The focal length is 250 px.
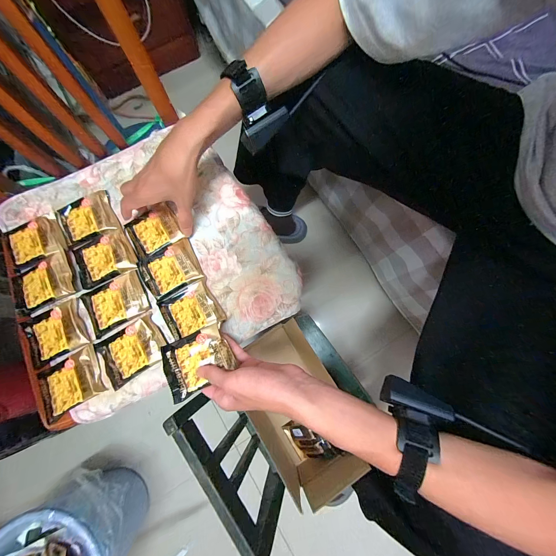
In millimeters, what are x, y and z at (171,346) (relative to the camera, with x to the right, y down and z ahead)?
(-144, 91, 339)

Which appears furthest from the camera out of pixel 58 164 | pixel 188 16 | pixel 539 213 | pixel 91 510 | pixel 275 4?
pixel 188 16

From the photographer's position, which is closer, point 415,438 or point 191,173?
point 415,438

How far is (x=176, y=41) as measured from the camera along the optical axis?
99.6 centimetres

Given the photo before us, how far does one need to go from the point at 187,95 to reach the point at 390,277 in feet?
3.59

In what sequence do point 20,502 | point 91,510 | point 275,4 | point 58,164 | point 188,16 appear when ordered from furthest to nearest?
point 188,16 → point 20,502 → point 275,4 → point 91,510 → point 58,164

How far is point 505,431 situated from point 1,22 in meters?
0.78

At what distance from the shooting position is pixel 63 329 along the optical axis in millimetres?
382

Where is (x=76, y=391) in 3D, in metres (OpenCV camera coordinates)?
(-0.288, 0.162, 0.360)

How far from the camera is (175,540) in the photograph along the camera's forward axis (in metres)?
0.77

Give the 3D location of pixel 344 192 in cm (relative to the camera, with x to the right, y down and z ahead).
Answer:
(16.9, -21.8, 64.1)

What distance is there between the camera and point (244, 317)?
0.39 m

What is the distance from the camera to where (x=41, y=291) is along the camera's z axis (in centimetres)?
39.5

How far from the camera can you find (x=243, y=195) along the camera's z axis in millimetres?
443

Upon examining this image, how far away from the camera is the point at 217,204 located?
43.9 cm

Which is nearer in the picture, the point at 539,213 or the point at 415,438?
the point at 415,438

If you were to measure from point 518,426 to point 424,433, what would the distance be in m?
0.16

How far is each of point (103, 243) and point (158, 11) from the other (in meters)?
0.94

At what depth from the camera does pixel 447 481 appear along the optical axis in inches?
8.67

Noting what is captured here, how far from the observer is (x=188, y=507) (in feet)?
2.40

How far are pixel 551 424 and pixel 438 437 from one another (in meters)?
0.17

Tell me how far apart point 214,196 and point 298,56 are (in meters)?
0.23
